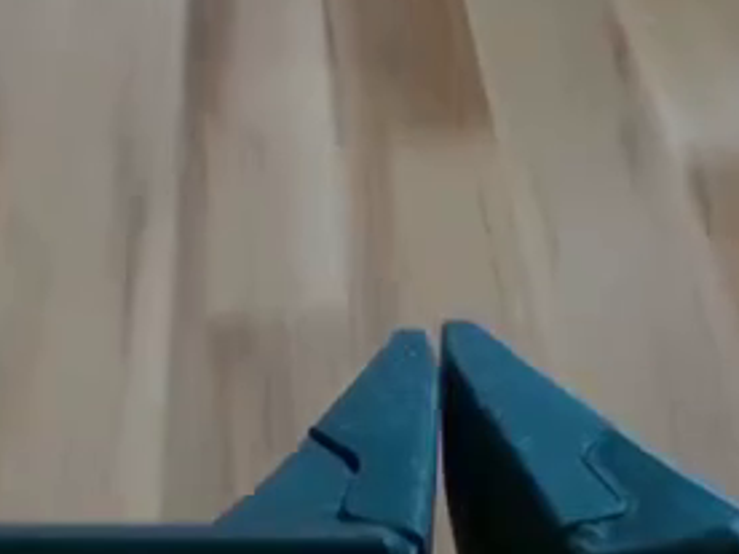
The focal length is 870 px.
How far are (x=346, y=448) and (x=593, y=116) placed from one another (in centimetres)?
19.1

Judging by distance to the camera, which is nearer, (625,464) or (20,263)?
(625,464)

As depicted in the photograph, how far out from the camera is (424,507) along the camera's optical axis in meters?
0.065

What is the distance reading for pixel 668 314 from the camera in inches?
8.15

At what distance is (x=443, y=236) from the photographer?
226mm

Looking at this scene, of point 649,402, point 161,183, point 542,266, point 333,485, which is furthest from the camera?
point 161,183

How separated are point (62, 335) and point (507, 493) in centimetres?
17.2

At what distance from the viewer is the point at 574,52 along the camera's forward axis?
0.846ft

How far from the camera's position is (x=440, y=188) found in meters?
0.235

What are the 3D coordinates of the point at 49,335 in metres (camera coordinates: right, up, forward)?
(-0.081, -0.015, 0.221)

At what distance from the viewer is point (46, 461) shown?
0.662 feet

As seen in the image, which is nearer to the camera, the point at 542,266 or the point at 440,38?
the point at 542,266

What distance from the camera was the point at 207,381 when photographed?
20.9 cm

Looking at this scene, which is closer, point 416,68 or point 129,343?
point 129,343

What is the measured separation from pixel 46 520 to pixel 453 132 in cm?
14.3

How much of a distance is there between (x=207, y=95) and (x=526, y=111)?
9.7 cm

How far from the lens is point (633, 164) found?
0.763 ft

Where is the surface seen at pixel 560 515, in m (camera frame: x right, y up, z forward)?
(0.014, -0.017, 0.063)

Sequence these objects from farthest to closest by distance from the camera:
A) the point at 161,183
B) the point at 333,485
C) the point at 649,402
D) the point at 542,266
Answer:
the point at 161,183 → the point at 542,266 → the point at 649,402 → the point at 333,485

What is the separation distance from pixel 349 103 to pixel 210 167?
45 millimetres

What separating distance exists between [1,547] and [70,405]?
18.3 cm

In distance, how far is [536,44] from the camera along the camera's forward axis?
0.262 metres

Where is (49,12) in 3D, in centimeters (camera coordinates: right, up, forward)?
(-11.2, 9.3, 29.4)
